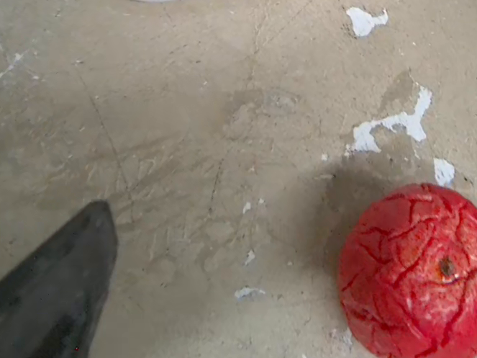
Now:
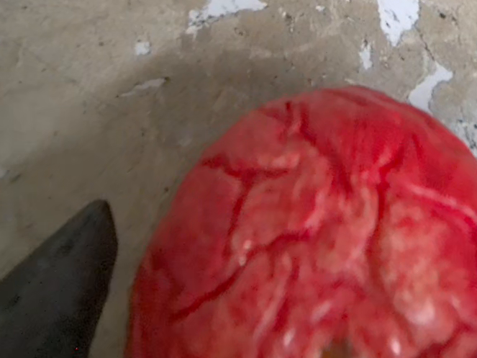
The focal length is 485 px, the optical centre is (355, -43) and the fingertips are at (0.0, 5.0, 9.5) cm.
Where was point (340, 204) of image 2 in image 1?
[447, 212]
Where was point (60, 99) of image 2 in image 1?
[288, 172]
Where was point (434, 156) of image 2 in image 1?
out of view
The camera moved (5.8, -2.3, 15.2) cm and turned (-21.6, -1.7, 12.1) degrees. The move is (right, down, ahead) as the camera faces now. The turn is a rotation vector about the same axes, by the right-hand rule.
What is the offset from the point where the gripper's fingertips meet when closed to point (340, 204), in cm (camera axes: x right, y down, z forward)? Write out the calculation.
In image 1: (447, 212)
Lens distortion: small, but non-square pixels can throw off triangulation
Depth by eye ≈ 6.9 cm
Right of the camera ≈ -0.2 cm
Down from the camera ≈ 3.3 cm
Offset = (right, down, depth) − fingertips = (-0.2, 3.3, 6.9) − (0.0, 5.0, 9.5) = (-0.2, -1.7, -2.6) cm
Between the fingers? no
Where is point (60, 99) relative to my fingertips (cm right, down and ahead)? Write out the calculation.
In image 1: (288, 172)
Lens distortion: small
Corrected for the turn = (288, 172) rotated by (21.6, 1.7, -12.1) degrees = (332, -16)
Disparity in x = 332 − 60 = 272 px
Pixels from centre = 332 − 355 = -23 px
Depth = (focal length × move right − pixels from centre × move ahead) / disparity = (485 × 5.8 − (-23) × 15.2) / 272 = (2813 − (-349.6)) / 272 = 3162.6 / 272 = 11.6 cm
Right of the camera ≈ -7.1 cm
Down from the camera ≈ 3.2 cm
Offset = (right, down, depth) − fingertips = (-7.1, 3.2, 11.6) − (0.0, 5.0, 9.5) = (-7.1, -1.8, 2.1) cm
Between the fingers? no
